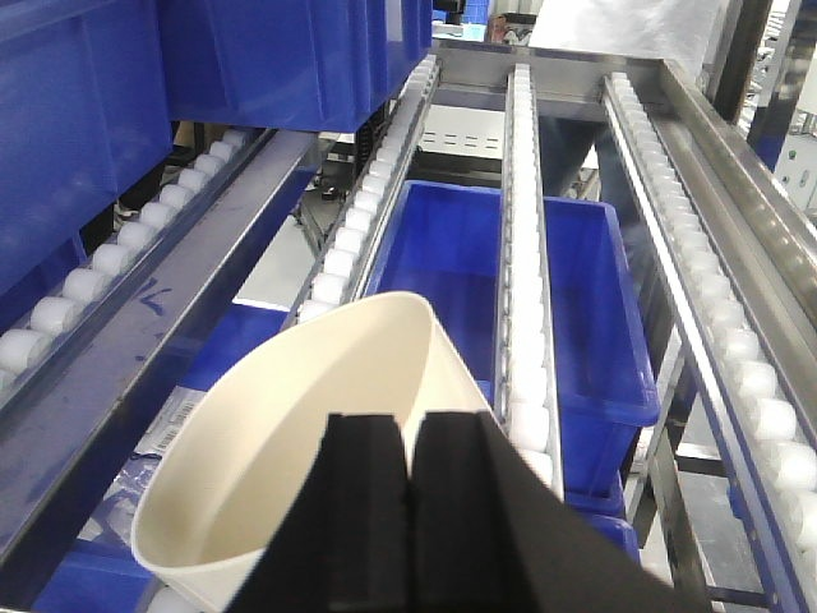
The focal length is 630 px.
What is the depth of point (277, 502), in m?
0.310
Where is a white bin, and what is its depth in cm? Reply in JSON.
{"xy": [307, 422], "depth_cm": 32.3}
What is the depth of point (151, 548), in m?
0.223
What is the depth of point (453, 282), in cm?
121.4
